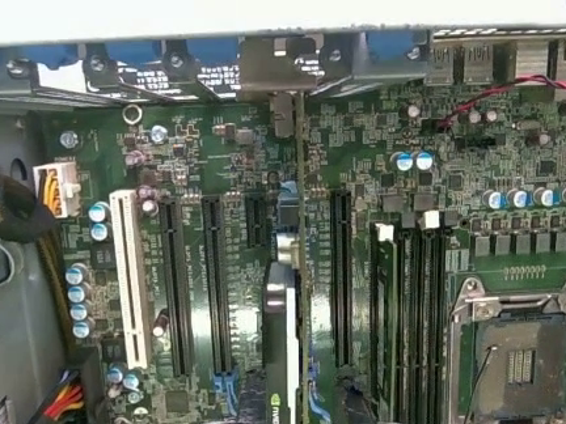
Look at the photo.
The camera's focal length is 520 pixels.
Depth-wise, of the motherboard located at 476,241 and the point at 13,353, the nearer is the point at 13,353.
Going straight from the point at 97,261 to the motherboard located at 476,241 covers 7 inches.
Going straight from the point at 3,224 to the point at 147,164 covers 3 inches.
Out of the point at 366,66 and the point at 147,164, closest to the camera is the point at 366,66.
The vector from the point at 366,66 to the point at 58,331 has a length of 8 inches.
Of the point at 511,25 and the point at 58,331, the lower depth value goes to the point at 511,25.
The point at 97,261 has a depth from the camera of 10 inches.
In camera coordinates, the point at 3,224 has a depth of 7 inches.
